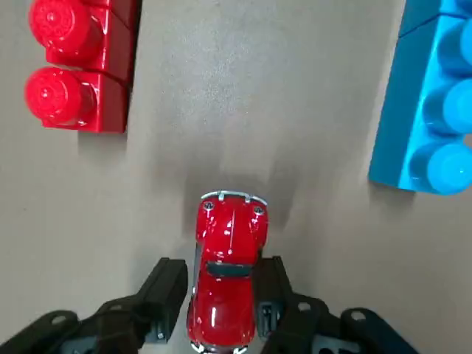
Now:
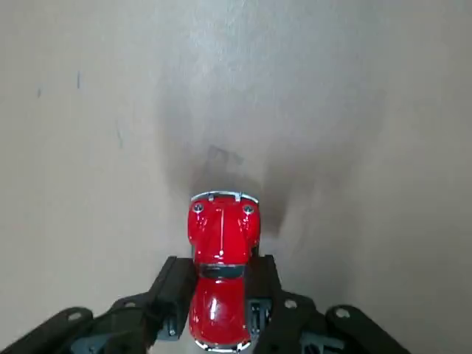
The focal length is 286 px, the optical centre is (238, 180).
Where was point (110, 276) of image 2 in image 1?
out of view
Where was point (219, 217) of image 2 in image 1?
moved
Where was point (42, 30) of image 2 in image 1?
[49, 280]
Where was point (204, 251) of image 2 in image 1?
moved
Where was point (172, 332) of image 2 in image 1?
on the gripper
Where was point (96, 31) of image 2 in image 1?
[99, 285]
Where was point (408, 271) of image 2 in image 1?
out of view
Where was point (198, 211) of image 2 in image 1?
moved
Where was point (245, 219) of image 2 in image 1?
moved
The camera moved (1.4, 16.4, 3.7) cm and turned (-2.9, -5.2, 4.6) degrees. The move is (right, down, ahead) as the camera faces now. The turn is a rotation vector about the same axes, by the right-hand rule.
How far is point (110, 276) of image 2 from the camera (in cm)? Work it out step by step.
Match in image 1: out of view, so can't triangulate
Estimated depth ≈ 20.9 cm
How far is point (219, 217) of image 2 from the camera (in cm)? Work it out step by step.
Match in image 1: it moved, so can't triangulate
Estimated depth ≈ 14.7 cm
